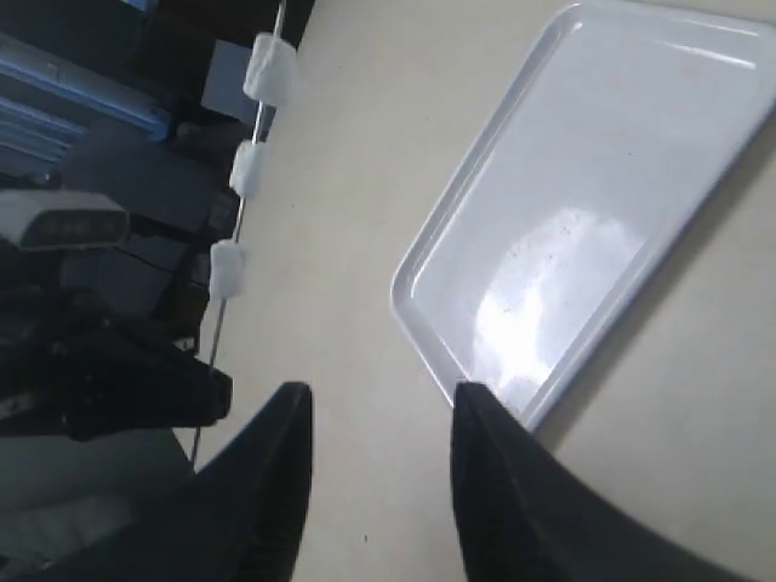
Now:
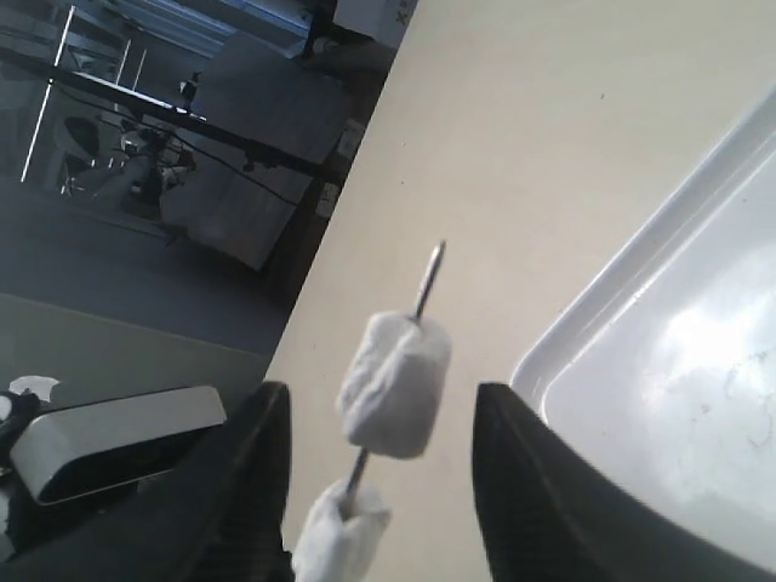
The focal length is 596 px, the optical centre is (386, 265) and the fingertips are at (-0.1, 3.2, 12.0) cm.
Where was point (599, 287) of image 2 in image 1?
[434, 215]
